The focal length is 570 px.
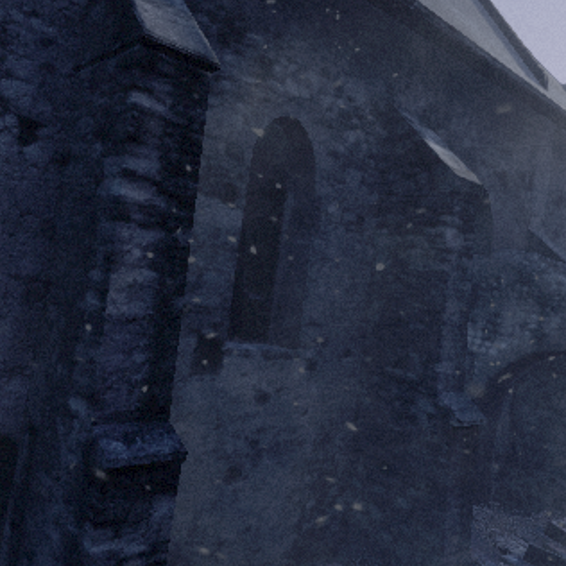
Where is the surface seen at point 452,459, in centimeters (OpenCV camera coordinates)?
(188, 194, 677)

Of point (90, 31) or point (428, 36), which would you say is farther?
point (428, 36)

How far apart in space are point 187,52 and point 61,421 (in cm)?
286

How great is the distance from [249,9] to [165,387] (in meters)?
4.10

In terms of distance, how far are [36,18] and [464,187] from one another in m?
5.04

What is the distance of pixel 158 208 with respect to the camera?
4.10m

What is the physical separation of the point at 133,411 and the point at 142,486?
0.49 metres

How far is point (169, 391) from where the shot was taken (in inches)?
168

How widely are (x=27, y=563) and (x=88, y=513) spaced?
3.50 ft

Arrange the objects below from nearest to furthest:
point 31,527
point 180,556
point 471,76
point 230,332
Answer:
point 31,527 → point 180,556 → point 230,332 → point 471,76

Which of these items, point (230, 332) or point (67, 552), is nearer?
point (67, 552)

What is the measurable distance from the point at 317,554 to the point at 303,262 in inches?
143

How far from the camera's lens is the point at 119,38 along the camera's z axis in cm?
408

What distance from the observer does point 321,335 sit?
7.16 metres

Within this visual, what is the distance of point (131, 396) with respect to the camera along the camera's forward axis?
160 inches

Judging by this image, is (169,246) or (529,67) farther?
(529,67)

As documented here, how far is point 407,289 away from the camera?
726 cm

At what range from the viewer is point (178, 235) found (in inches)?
166

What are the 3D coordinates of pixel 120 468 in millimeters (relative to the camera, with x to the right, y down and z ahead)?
(-1048, 1169, 3766)

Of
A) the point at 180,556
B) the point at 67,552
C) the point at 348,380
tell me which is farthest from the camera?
the point at 348,380

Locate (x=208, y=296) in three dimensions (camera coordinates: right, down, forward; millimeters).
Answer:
(-783, 117, 5954)

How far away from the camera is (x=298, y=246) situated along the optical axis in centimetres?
704

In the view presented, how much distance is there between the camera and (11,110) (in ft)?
14.5
